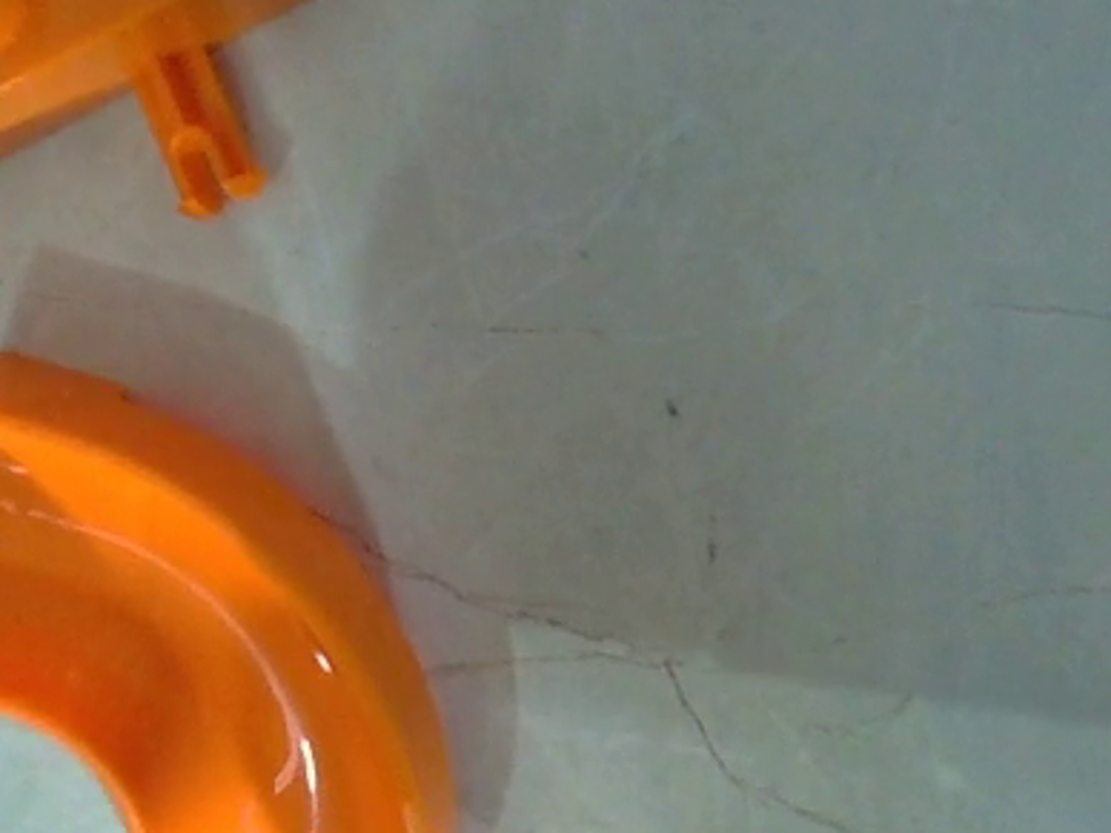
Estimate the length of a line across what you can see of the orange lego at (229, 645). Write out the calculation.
Physical size ~ 3.5 cm
Edge pixels: (107, 784), (331, 531)
Apparent size = sqrt((331 - 107)**2 + (784 - 531)**2) = 338 px
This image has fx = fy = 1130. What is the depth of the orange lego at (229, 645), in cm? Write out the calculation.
Depth = focal length * physical size / apparent size = 1130 * 3.5 / 338 = 11.7 cm
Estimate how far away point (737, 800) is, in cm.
12.0
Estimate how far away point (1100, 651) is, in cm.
10.9
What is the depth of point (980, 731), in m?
0.113
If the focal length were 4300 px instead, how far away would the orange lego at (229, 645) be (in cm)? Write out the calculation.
Depth = focal length * physical size / apparent size = 4300 * 3.5 / 338 = 44.5 cm
